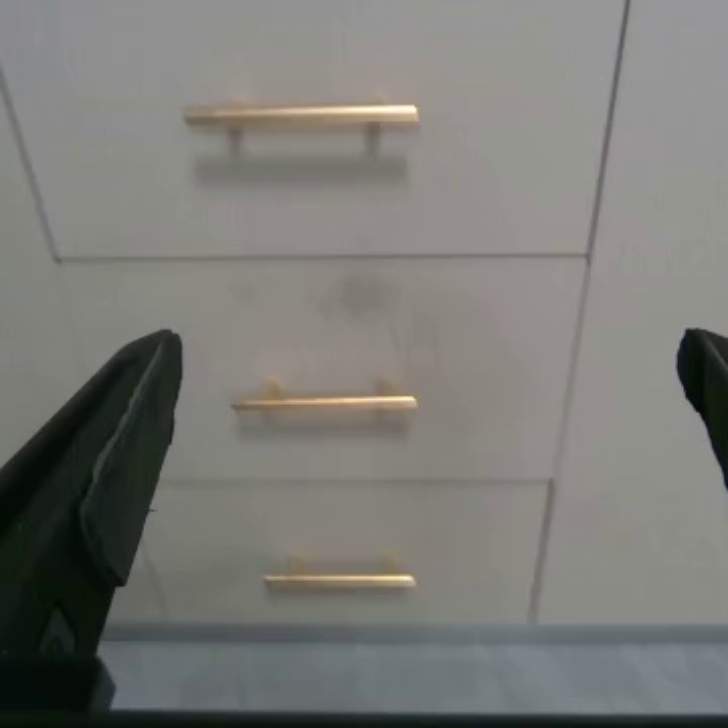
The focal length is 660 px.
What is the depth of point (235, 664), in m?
0.754
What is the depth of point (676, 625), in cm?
76.8
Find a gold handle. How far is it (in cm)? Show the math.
Position in the image: (369, 114)
Endpoints: (185, 117), (417, 117)
Size in the image = 417 - 185 = 232 px
Actual size ≈ 14.4 cm
Distance = focal length · actual size / size in the image = 660 · 14.4 / 232 = 41.0 cm
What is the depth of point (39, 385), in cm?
54.2
